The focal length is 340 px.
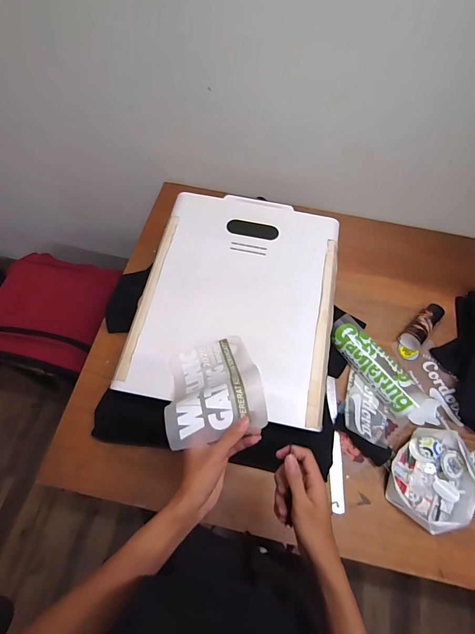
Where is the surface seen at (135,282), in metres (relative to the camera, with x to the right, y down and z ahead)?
(-0.272, -0.093, 0.895)

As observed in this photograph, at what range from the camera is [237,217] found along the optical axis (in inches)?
31.84

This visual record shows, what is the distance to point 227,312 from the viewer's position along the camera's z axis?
0.702m

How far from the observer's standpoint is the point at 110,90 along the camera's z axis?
1.729 meters

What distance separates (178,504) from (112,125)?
6.443 feet

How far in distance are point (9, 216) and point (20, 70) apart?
688 mm

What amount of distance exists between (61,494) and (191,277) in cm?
118.6

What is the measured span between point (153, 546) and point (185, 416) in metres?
0.150

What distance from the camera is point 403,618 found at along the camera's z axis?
1.245m

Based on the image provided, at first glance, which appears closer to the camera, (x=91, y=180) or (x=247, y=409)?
(x=247, y=409)

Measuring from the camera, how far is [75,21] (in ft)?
5.235

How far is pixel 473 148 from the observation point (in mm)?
846

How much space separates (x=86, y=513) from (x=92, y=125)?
73.40 inches

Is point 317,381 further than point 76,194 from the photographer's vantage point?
No

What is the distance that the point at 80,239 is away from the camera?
79.40 inches

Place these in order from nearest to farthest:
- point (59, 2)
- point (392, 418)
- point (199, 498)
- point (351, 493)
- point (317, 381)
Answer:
1. point (199, 498)
2. point (317, 381)
3. point (351, 493)
4. point (392, 418)
5. point (59, 2)

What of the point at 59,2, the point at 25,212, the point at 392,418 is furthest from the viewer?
the point at 25,212

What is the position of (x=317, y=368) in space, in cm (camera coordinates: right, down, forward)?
(15.7, 10.2, 66.2)

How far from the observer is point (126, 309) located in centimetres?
88.0

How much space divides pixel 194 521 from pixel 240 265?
1.652ft

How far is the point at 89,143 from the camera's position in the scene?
1.807 m

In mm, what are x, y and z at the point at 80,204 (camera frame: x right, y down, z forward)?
(-898, -643, 1916)

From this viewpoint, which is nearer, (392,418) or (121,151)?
(392,418)
